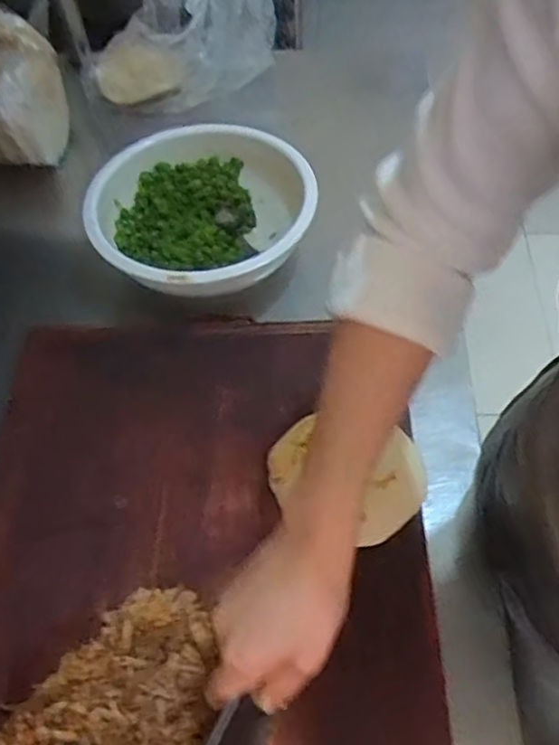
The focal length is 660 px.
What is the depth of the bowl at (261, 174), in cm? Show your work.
Edge pixels: (82, 210), (316, 210)
True size: about 25.4 cm
Apparent size = 316 - 82 = 234 px
Distance = focal length * true size / apparent size = 660 * 25.4 / 234 = 71.6 cm
